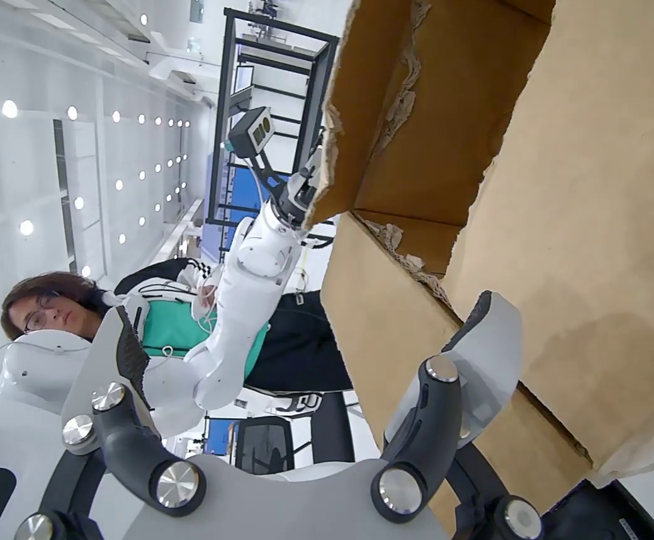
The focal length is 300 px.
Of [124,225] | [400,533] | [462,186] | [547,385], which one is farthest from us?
[124,225]

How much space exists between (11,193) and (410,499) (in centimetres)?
451.6

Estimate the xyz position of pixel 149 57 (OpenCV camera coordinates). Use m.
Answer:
(-2.866, -3.430, 4.568)

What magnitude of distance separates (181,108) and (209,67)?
1.231 meters

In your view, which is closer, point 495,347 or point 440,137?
point 495,347

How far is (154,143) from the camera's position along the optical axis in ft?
17.236

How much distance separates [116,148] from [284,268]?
5.385 meters

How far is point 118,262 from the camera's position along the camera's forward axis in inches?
184.82

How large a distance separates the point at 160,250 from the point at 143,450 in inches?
238.77

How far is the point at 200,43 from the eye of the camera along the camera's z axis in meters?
4.372

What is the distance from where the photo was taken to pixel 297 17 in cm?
393.6

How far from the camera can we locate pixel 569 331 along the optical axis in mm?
118

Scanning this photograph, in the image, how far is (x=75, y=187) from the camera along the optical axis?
12.170 ft

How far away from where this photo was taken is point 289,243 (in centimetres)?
44.1

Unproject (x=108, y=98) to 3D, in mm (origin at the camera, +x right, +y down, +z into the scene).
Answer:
(-3224, -2526, 4123)

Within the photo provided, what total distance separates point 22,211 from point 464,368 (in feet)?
15.055

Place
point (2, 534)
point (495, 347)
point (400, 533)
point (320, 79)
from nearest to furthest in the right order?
point (400, 533), point (495, 347), point (2, 534), point (320, 79)

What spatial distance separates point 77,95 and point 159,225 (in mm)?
2346

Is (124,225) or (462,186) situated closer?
(462,186)

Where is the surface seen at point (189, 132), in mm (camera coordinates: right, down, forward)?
(-2633, -2584, 5520)

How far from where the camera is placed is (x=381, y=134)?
0.278 m

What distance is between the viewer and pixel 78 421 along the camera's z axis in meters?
0.071

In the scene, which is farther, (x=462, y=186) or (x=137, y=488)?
(x=462, y=186)
